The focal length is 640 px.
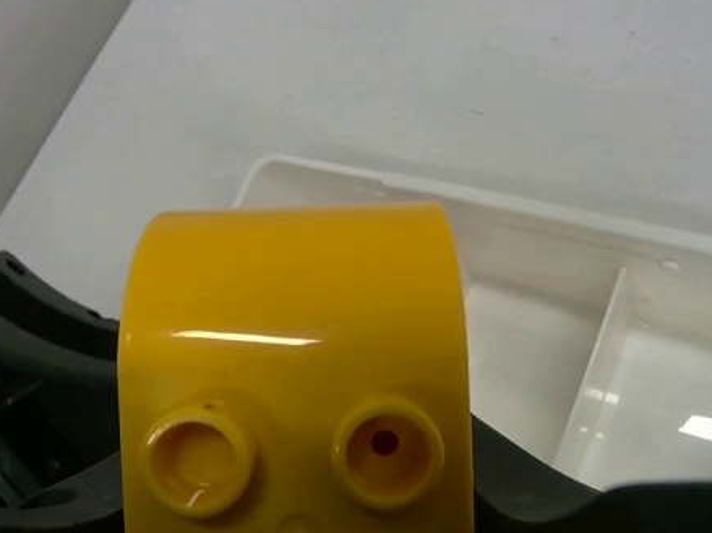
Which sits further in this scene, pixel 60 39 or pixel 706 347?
pixel 60 39

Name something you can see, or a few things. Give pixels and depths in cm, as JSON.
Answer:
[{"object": "rounded yellow brick", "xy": [297, 307], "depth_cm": 7.4}]

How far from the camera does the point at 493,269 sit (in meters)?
0.336

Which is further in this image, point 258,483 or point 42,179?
point 42,179

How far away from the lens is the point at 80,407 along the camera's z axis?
17.7cm

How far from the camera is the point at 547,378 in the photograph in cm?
32.2

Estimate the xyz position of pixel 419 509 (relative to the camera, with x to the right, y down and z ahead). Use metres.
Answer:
(0.007, 0.027, 0.070)

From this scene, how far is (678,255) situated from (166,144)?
40.4cm

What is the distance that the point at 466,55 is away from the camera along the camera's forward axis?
42.4 centimetres

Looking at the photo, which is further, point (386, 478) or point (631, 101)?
point (631, 101)

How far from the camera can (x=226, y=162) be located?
1.587 feet

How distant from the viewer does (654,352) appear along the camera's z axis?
30.6 cm

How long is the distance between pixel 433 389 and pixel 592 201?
307 millimetres

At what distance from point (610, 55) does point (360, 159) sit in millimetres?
163

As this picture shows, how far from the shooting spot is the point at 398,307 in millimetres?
74

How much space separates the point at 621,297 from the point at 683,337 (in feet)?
0.177

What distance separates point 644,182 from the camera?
0.342m

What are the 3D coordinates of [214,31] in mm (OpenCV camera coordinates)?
(-119, -198, 547)
